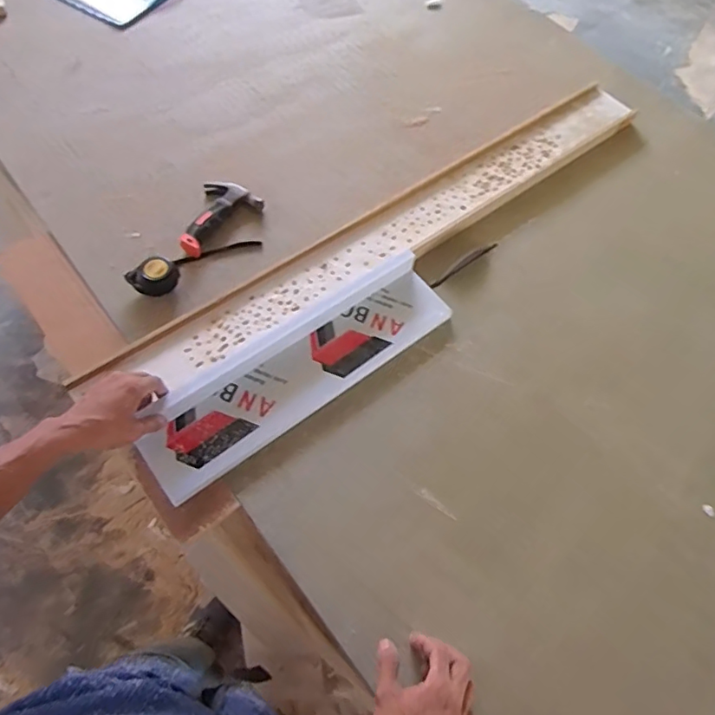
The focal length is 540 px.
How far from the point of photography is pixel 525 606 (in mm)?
672

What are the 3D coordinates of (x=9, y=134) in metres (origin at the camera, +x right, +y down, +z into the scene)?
(-0.615, -0.393, 0.939)

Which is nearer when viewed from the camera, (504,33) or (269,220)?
(269,220)

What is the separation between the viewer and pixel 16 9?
1.120m

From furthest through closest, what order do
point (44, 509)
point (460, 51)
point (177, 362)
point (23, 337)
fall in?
point (23, 337) > point (44, 509) > point (460, 51) > point (177, 362)

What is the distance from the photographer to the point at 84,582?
4.327 ft

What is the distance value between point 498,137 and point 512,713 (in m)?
0.928

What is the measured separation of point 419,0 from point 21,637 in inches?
68.95

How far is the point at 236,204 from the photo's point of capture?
0.927 m

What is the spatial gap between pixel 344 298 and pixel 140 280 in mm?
306

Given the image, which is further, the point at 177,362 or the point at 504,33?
the point at 504,33

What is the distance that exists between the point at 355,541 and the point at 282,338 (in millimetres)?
295

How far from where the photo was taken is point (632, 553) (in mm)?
691

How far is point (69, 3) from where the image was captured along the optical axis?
1.165 m

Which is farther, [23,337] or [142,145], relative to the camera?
[23,337]

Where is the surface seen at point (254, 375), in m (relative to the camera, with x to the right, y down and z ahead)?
(-0.147, 0.026, 0.770)

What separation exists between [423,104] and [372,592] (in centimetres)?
90.0

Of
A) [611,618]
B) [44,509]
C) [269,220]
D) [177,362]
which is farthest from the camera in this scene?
[44,509]

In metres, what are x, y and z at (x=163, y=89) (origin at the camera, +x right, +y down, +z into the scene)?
(-0.379, -0.522, 1.043)

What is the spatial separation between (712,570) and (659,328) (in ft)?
1.253

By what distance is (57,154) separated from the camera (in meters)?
0.937

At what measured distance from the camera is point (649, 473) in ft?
2.509

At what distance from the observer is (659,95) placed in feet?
3.768
